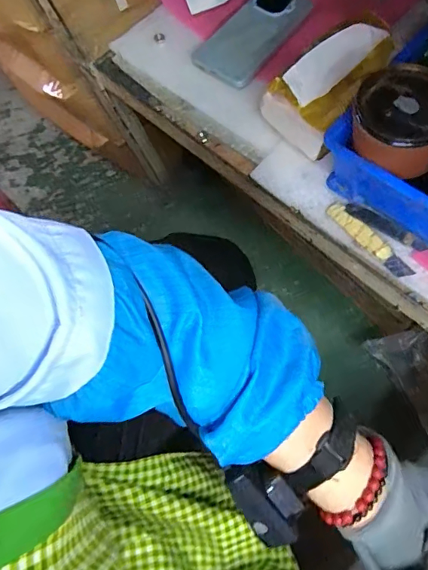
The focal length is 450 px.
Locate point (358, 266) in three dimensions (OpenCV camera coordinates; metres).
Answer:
(0.151, -0.023, 0.435)

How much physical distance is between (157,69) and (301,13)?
19.7 centimetres

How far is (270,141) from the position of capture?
0.48m

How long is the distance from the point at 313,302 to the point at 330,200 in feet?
1.15

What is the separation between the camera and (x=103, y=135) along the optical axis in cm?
81.2

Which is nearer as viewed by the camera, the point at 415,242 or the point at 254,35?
the point at 415,242

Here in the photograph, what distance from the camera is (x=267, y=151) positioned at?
0.49m

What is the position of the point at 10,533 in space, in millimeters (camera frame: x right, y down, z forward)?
(-88, 110, 240)

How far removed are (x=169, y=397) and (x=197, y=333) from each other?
0.163 feet

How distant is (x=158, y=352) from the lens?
0.916 ft

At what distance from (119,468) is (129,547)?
68 millimetres

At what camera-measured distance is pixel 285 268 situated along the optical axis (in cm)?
81.9

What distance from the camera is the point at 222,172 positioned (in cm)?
50.2

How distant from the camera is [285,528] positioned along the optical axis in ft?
1.08

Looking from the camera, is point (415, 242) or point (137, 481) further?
point (137, 481)

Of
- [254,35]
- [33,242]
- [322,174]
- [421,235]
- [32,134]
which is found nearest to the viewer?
[33,242]

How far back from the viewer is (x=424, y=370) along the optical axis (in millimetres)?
675

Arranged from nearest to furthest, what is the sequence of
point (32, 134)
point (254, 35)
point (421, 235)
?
point (421, 235) < point (254, 35) < point (32, 134)

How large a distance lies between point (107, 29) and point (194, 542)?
60.4 cm

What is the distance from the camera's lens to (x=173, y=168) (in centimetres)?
82.9

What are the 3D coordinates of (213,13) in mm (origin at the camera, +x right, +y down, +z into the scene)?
(3, -358, 551)

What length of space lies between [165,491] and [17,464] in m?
0.27

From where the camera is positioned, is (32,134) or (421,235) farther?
(32,134)
